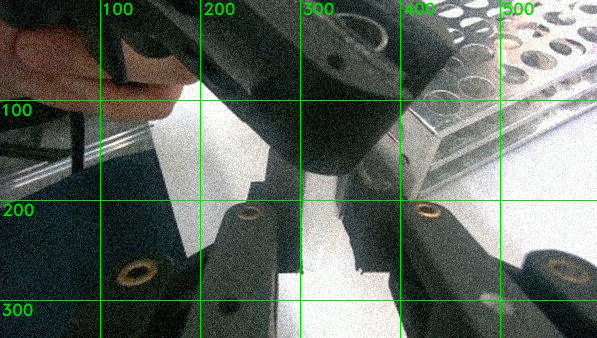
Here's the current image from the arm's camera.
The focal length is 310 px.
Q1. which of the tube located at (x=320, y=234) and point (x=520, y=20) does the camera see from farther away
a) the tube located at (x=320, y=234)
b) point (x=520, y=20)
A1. b

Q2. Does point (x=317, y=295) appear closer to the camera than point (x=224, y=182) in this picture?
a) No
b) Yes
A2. b

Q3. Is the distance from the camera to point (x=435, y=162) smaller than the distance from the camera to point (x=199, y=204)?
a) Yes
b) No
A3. a

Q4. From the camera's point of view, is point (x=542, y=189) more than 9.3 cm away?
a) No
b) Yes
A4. b

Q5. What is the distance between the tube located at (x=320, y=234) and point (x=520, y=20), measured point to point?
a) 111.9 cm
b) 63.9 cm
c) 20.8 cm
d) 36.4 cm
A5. c

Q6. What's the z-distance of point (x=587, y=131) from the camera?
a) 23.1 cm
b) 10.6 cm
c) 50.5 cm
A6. a

